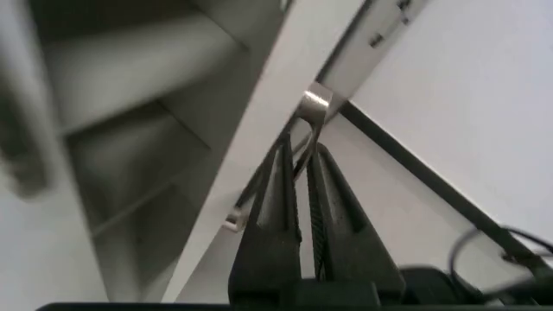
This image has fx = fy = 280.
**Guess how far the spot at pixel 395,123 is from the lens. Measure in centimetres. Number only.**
121.0

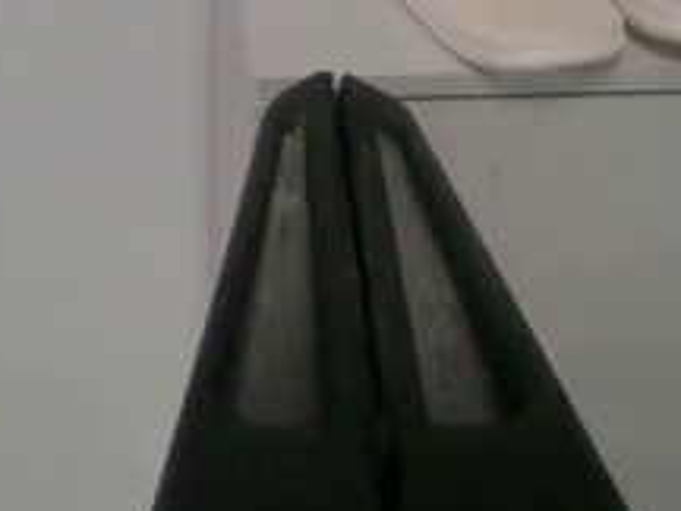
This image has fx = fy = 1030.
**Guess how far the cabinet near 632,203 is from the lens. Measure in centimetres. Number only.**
37.7

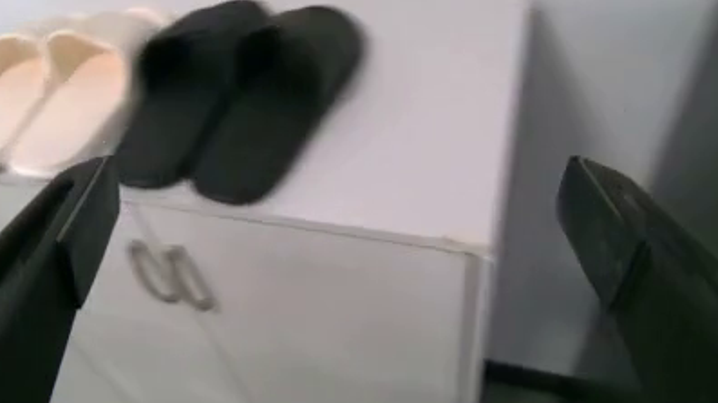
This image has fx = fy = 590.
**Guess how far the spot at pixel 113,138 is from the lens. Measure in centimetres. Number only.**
45.3

